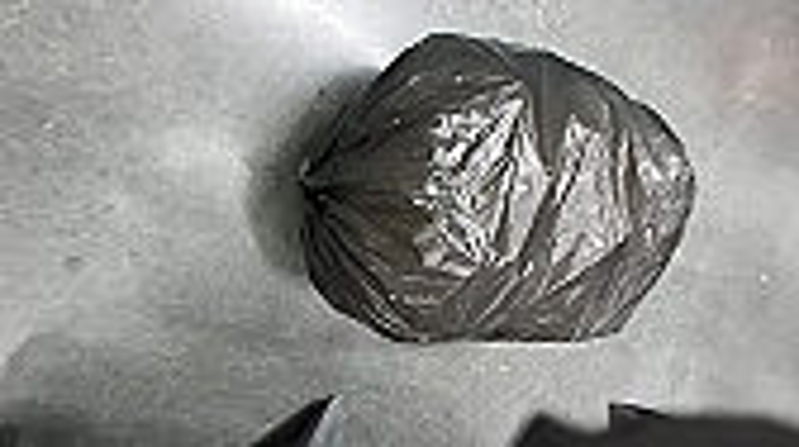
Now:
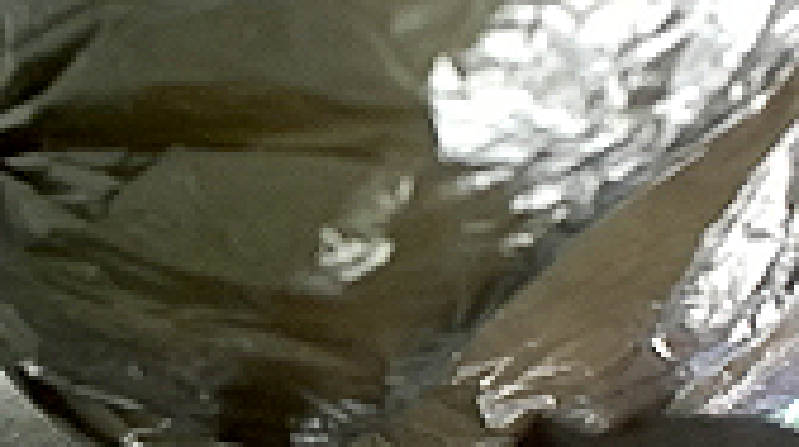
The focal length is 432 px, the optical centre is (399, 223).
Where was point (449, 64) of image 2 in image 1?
[456, 181]
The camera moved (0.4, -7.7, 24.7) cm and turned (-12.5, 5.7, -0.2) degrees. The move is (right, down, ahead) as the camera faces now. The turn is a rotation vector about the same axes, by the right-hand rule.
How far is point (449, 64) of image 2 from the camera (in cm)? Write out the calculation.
Match in image 1: (456, 181)
Lens distortion: small
With the camera's turn undone = (456, 181) rotated by (12.5, -5.7, 0.2) degrees = (414, 83)
Parallax in x = 414 - 449 = -35 px
Pixels from centre = 414 - 399 = 15 px
Depth = (focal length · move right - pixels from centre · move ahead) / parallax = (432 · 0.4 - 15 · 24.7) / (-35) = (172.8 - 370.5) / (-35) = -197.7 / (-35) = 5.6 cm
